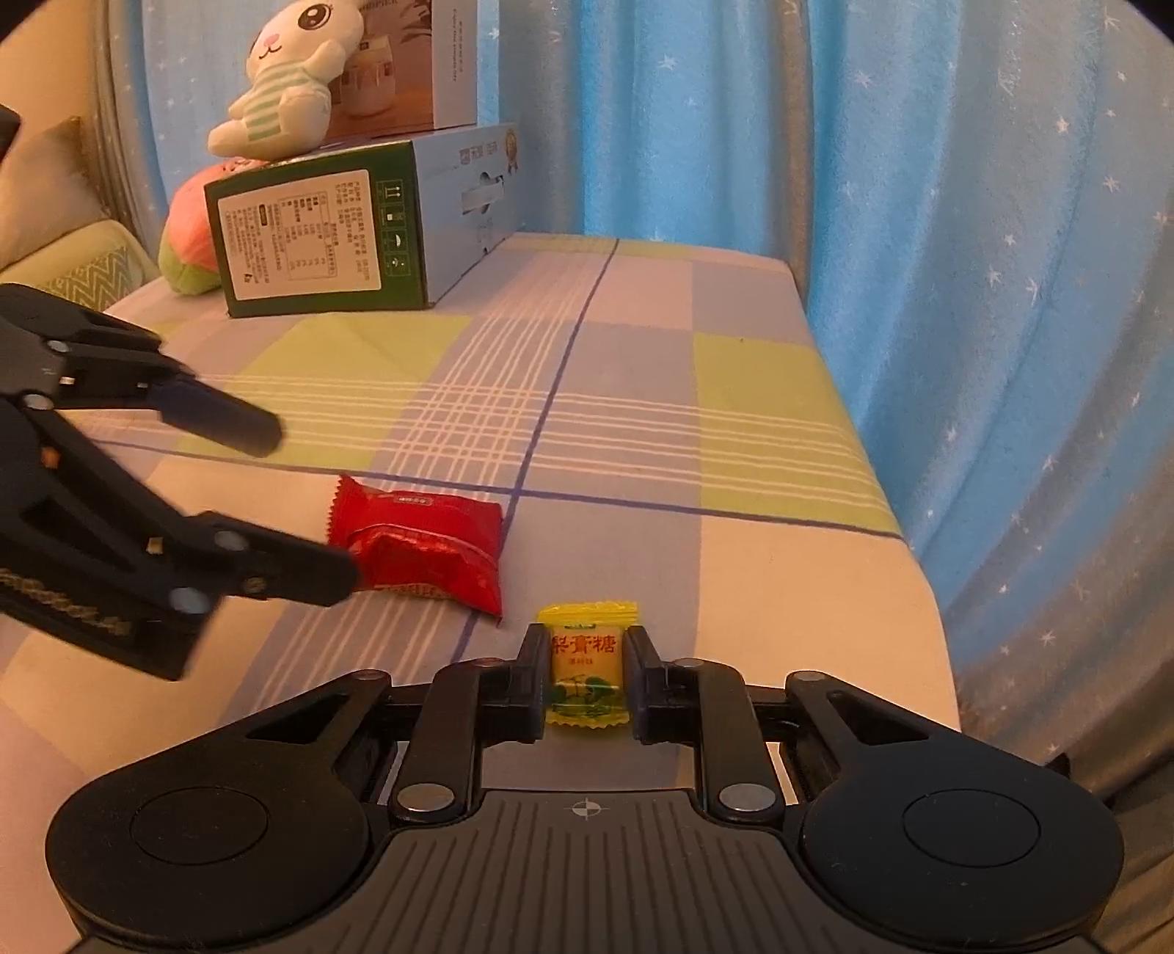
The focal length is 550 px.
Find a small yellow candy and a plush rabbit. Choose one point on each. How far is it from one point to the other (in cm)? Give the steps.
Small yellow candy: at (588, 664), depth ≈ 13.0 cm
Plush rabbit: at (282, 79), depth ≈ 28.0 cm
Difference across the image ≈ 44.0 cm
Depth difference = 28.0 - 13.0 = 15.0 cm
Total distance = √(difference across the image² + depth difference²) = √(44.0² + 15.0²) = 46.5 cm
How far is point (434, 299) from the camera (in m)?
0.37
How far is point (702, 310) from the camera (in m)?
0.37
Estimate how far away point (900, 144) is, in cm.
40.2
